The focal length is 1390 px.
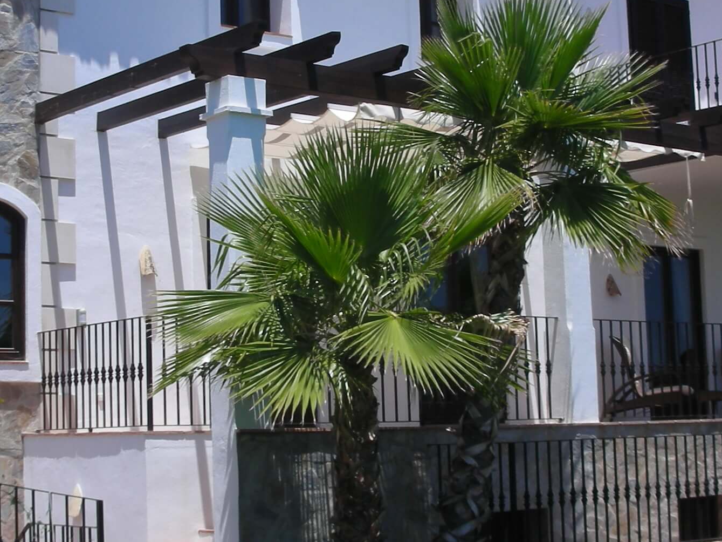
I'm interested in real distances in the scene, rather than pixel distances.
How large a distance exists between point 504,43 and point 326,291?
8.87ft

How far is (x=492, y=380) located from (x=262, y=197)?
7.82ft

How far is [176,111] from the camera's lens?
1546 centimetres

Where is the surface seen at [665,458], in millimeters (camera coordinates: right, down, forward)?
(3164, 1948, 14683)

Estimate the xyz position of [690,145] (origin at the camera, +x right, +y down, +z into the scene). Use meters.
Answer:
(3.64, -1.39, 15.53)

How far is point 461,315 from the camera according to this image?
11148mm

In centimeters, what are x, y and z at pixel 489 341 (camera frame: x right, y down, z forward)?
(97, 54, 1057)

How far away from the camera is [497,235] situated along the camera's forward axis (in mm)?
11624

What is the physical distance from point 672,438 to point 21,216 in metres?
7.22

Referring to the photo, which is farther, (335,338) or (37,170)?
(37,170)

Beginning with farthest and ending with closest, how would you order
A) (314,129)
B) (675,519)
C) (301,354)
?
(675,519) > (314,129) > (301,354)

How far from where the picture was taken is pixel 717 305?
2106cm

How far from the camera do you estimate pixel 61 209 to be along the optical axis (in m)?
14.5

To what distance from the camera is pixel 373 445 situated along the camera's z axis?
35.4ft

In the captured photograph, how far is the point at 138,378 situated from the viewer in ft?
42.1

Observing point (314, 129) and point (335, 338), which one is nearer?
point (335, 338)

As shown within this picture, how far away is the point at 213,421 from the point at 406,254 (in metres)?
2.16

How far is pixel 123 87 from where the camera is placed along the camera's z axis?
1308 centimetres

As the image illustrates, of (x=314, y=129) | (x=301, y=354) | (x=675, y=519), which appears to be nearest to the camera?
(x=301, y=354)

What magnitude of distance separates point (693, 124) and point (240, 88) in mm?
6103

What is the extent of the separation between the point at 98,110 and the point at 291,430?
5.09 metres

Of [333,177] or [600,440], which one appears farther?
[600,440]

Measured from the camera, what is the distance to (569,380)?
48.7 feet
